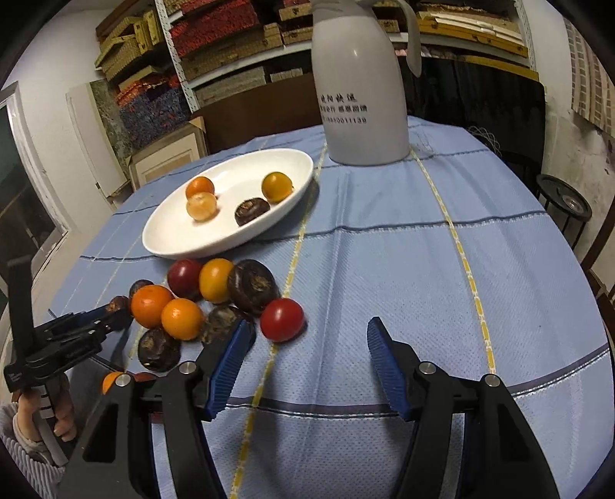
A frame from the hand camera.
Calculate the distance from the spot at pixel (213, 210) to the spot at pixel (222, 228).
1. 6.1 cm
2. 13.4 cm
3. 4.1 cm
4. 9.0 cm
3
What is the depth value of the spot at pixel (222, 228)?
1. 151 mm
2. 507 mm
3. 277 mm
3
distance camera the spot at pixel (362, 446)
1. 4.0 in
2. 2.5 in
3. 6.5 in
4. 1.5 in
1
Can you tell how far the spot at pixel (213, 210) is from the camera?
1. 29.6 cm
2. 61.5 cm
1
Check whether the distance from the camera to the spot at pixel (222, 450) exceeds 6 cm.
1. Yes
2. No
1
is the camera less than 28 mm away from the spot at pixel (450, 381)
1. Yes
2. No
2
